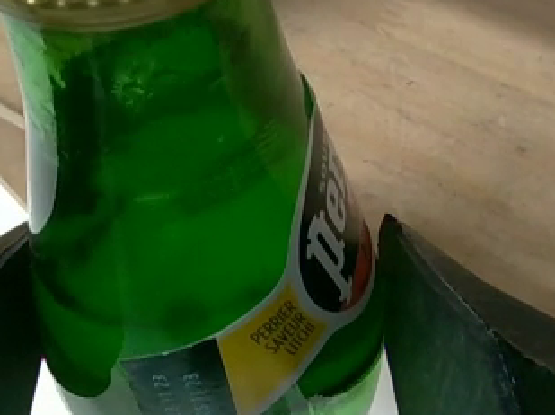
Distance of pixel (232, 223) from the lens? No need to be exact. 10 centimetres
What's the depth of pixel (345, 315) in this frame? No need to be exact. 12 centimetres
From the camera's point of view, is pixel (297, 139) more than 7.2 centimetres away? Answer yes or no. yes
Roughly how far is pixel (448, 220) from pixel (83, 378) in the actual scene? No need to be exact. 11 centimetres
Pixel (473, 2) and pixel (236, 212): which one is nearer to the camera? pixel (236, 212)
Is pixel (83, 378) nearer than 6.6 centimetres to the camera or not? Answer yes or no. no
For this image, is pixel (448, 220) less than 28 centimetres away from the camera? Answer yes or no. yes
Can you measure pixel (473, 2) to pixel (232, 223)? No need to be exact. 16 centimetres
